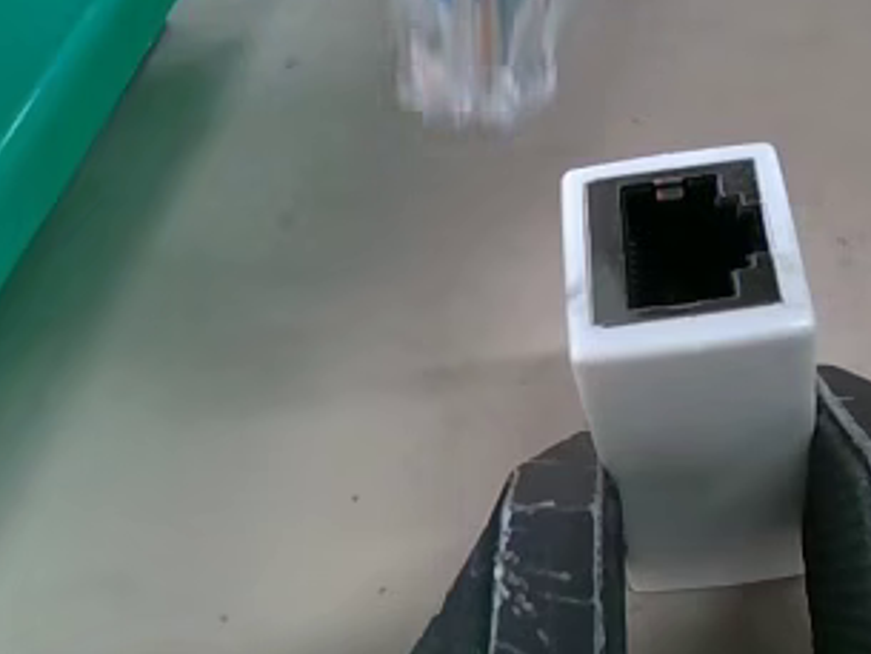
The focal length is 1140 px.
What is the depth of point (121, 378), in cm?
12.4
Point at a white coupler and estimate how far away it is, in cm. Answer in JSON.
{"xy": [683, 372], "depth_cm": 8.1}
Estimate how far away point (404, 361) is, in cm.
11.9
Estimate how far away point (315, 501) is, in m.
0.110
